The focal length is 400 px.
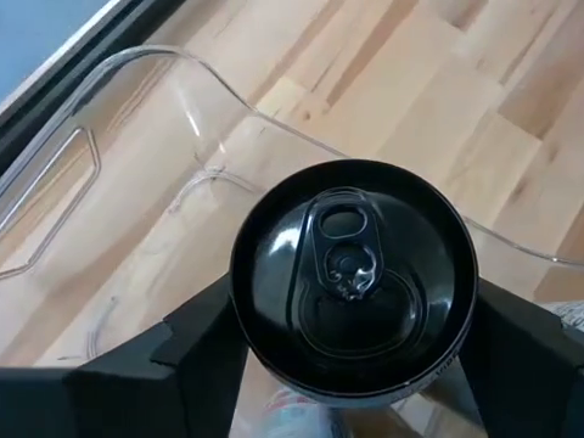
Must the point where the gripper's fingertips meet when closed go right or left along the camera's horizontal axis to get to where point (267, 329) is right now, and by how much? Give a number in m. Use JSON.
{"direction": "left", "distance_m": 0.023}

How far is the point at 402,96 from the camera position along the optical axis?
27.4 cm

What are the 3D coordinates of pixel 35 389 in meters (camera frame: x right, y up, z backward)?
(-0.023, -0.015, -0.037)

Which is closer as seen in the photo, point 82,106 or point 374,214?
point 374,214

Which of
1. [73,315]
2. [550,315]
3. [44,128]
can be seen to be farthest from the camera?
[44,128]

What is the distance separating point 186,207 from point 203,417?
0.644 ft

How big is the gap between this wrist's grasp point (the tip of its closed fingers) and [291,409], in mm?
147

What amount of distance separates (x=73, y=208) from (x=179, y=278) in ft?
0.270

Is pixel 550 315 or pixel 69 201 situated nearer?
pixel 550 315

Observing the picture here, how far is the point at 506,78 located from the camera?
276 mm

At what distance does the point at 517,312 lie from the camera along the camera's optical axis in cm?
7.6

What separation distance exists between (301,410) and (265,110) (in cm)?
19.2

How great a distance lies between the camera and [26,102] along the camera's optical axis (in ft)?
0.848

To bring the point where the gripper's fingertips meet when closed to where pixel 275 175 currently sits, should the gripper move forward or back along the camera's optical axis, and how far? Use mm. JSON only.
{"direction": "forward", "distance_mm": 153}

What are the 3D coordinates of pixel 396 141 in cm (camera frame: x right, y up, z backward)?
(7.2, 5.3, -26.6)

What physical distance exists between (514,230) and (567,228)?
0.037 metres

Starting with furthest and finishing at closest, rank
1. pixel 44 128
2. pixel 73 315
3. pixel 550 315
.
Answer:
1. pixel 44 128
2. pixel 73 315
3. pixel 550 315

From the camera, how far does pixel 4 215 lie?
0.847 feet

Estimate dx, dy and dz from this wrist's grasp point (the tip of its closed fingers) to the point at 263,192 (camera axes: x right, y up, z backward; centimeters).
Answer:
(-3.6, 3.7, -15.0)

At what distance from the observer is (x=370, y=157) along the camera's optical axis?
0.263 metres

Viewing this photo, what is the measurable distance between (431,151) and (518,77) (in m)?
0.092

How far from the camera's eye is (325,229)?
0.086 metres

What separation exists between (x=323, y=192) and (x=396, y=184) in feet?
0.056

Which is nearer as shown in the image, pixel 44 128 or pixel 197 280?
pixel 197 280

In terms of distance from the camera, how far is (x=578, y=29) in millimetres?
285

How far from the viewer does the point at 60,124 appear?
0.273m

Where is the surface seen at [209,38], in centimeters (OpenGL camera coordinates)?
(-5.9, 13.0, -28.8)
